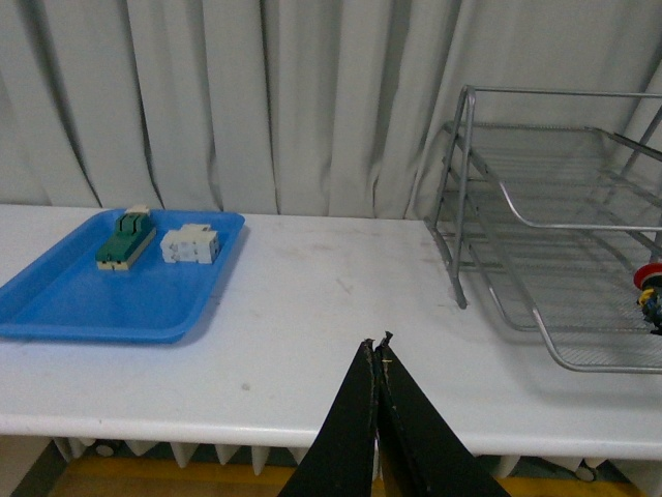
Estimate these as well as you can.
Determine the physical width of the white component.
approximately 3.3 inches
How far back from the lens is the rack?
approximately 22.9 inches
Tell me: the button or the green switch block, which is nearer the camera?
the button
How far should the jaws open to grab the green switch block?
approximately 2.0 inches
